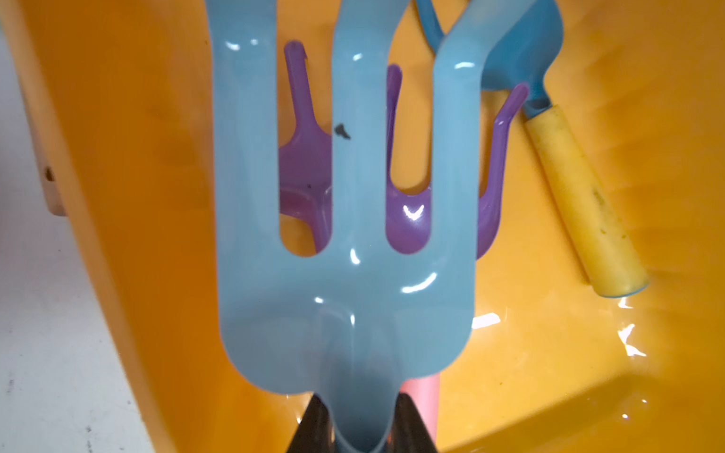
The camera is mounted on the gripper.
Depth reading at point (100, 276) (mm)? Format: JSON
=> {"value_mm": 102}
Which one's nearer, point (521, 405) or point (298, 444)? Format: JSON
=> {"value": "point (298, 444)"}
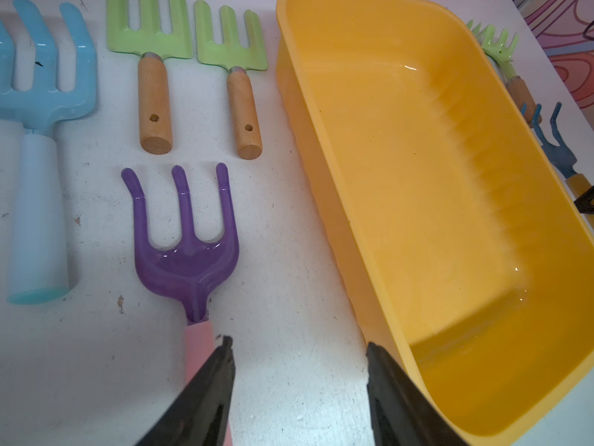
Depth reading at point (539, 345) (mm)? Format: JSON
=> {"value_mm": 216}
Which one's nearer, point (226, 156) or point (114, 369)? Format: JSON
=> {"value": "point (114, 369)"}
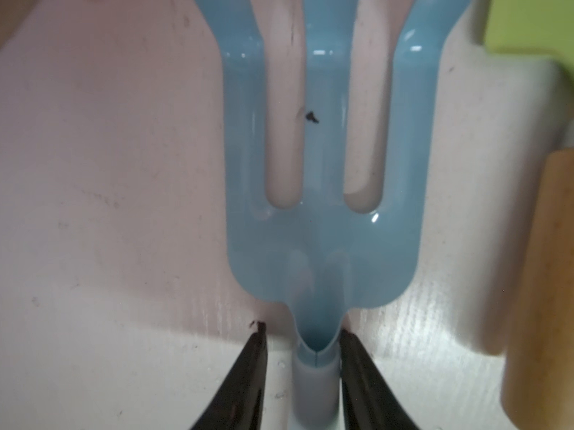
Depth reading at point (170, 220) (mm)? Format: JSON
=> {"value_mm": 93}
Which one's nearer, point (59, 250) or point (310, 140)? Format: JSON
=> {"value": "point (310, 140)"}
